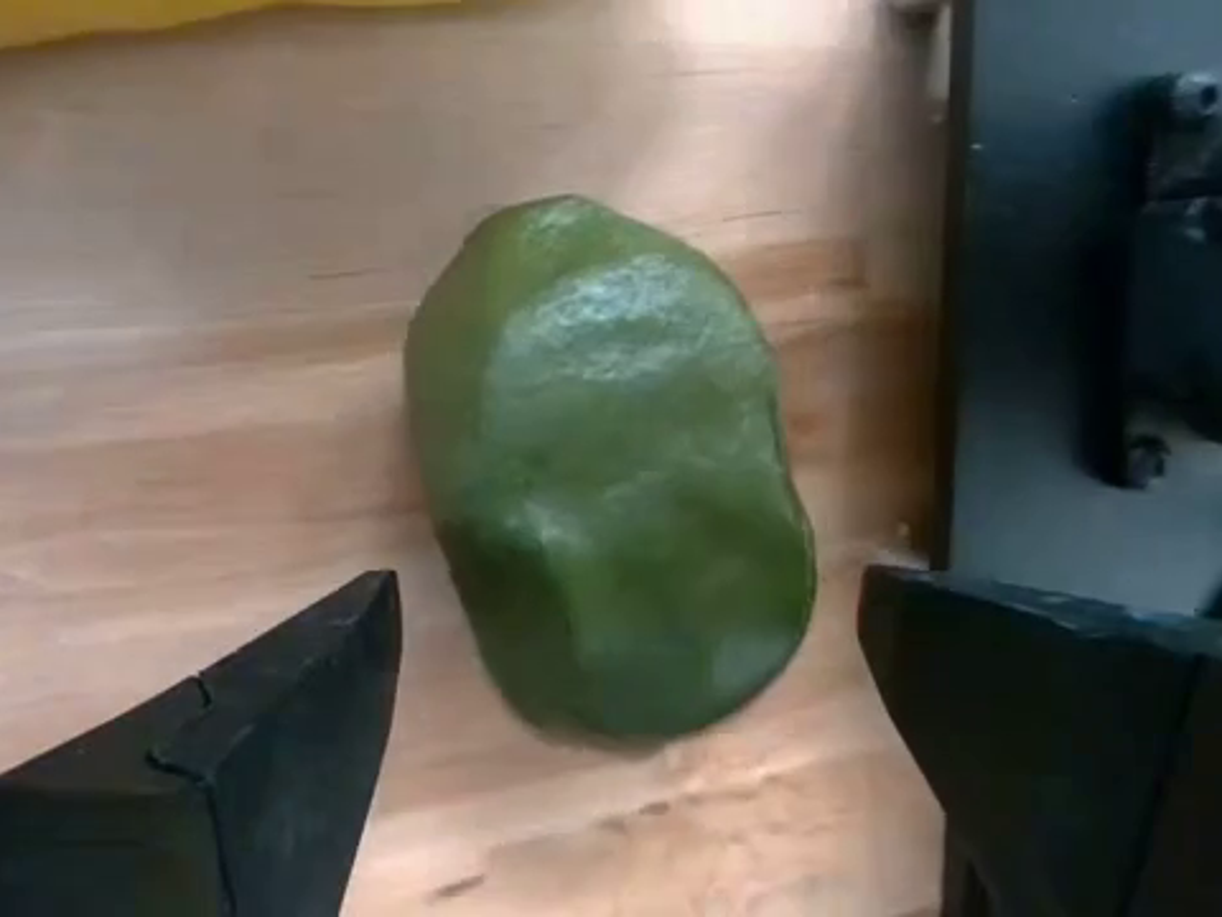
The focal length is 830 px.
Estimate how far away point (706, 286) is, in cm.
9.9
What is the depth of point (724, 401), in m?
0.098
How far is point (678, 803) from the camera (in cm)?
15.8
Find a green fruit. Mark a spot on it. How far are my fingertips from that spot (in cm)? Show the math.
Where the fingertips would meet: pixel (638, 601), depth ≈ 10.9 cm
Green fruit: pixel (625, 536), depth ≈ 9.6 cm
Forward = object depth - fingertip depth = 9.6 - 10.9 = -1.3 cm
Right of the fingertips ≈ -0.3 cm
Down from the fingertips ≈ -1.0 cm
Total distance = √(forward² + right² + down²) = √((-1.3)² + (-0.3)² + (-1.0)²) = 1.7 cm
